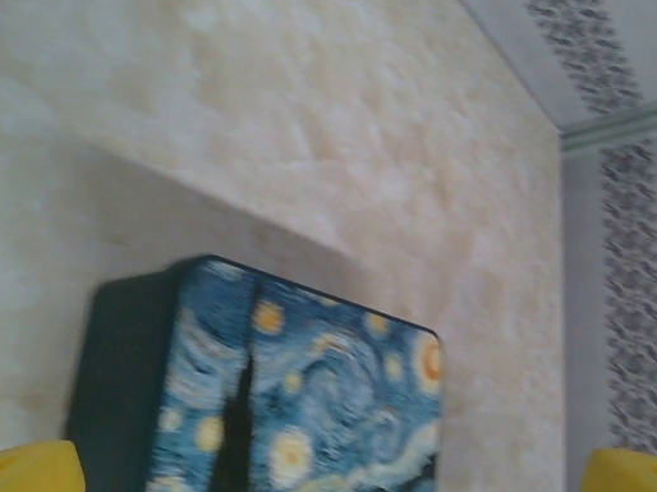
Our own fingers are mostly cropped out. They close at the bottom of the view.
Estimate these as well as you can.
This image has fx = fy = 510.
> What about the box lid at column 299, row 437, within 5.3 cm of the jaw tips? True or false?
False.
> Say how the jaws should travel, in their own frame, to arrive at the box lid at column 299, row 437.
1.2 cm left, 6.9 cm down and 8.3 cm forward.
